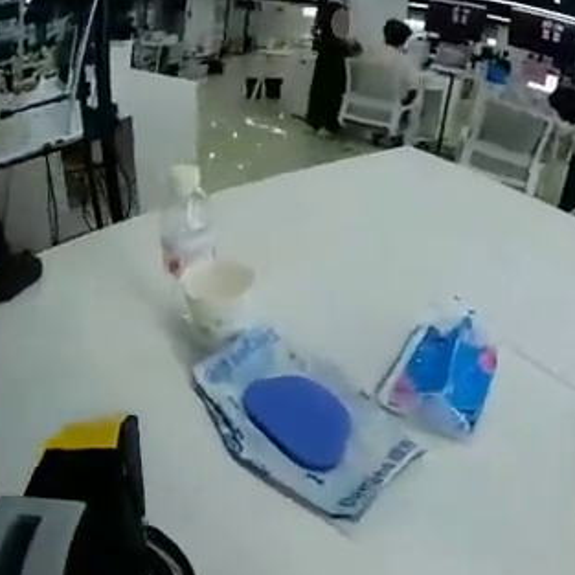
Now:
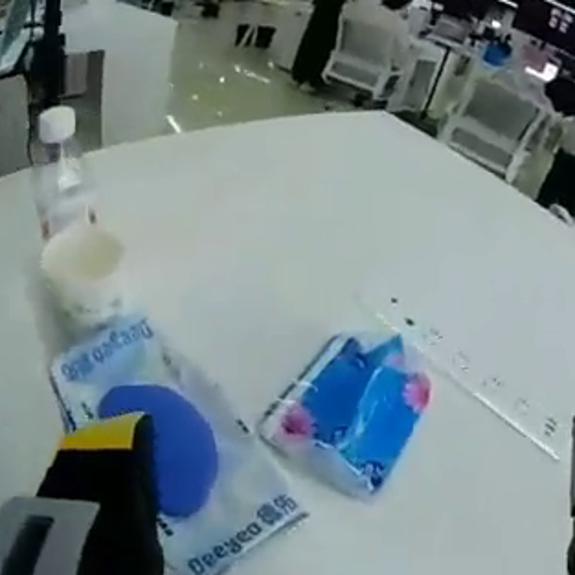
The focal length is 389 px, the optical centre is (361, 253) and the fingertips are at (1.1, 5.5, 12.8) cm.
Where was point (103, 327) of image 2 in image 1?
[235, 337]
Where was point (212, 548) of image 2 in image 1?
[357, 486]
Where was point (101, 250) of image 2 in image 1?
[233, 275]
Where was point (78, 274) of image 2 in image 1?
[216, 295]
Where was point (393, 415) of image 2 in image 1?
[473, 376]
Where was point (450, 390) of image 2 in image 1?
[512, 357]
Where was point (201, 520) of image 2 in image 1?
[345, 467]
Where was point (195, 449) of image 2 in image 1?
[328, 416]
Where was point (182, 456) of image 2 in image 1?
[318, 423]
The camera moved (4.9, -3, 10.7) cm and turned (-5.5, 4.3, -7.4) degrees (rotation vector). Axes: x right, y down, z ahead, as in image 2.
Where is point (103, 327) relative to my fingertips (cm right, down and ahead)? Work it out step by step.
Same point in image 1: (235, 337)
Lens distortion: too large to triangulate
Depth by eye ≈ 26.6 cm
Right of the camera ≈ -21.3 cm
Down from the camera ≈ 6.2 cm
Offset = (right, down, depth) - fingertips = (-21.3, 6.2, 26.6) - (1.1, 5.5, 12.8) = (-22.4, 0.7, 13.8) cm
Between the fingers? no
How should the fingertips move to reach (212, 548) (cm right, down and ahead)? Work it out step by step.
Same point in image 1: (357, 486)
Lens distortion: too large to triangulate
Depth by eye ≈ 18.2 cm
Right of the camera ≈ -9.6 cm
Down from the camera ≈ 19.0 cm
Offset = (right, down, depth) - fingertips = (-9.6, 19.0, 18.2) - (1.1, 5.5, 12.8) = (-10.7, 13.5, 5.4) cm
Between the fingers? no
